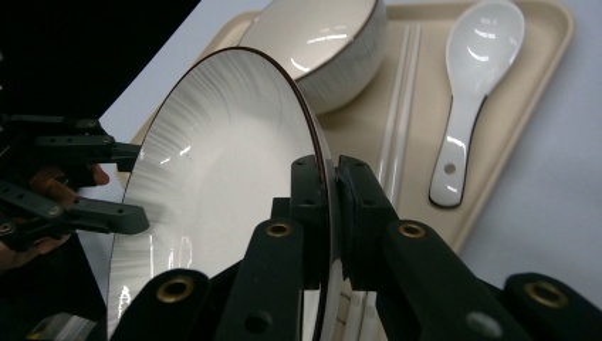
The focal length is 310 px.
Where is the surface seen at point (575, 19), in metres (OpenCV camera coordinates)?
(0.168, -0.093, 0.187)

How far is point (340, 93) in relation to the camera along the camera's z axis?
0.660 ft

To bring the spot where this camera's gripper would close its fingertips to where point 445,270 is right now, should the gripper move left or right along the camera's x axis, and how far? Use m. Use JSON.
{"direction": "right", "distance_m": 0.018}

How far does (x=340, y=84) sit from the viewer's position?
0.194 metres

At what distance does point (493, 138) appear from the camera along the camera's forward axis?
0.174 m

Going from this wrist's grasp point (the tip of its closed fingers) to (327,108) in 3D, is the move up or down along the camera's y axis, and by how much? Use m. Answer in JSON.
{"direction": "up", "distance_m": 0.052}

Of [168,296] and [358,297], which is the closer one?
[168,296]

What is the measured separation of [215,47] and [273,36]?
0.189 m

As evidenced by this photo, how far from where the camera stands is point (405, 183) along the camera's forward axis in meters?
0.187

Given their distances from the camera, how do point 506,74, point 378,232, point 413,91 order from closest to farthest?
point 378,232, point 506,74, point 413,91

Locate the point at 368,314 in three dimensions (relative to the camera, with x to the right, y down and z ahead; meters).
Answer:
(0.036, 0.075, 0.160)

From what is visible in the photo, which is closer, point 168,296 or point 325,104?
point 168,296

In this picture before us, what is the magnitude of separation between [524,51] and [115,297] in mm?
292

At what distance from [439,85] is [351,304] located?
0.503 ft

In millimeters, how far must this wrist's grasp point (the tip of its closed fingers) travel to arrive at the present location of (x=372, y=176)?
23

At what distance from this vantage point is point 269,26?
0.255 meters

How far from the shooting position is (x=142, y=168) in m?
0.208

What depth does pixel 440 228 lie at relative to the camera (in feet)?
0.539

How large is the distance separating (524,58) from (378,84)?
3.64 inches

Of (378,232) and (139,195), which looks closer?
(378,232)

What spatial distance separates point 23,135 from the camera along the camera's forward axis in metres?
0.205

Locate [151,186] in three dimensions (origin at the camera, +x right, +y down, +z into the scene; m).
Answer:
(-0.100, 0.010, 0.206)

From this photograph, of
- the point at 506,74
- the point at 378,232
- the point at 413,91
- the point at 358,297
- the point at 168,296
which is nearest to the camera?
the point at 168,296

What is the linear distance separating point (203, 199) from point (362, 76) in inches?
5.08

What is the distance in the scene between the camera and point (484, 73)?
0.608 ft

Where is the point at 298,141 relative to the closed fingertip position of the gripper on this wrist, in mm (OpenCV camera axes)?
(-9, -22, 30)
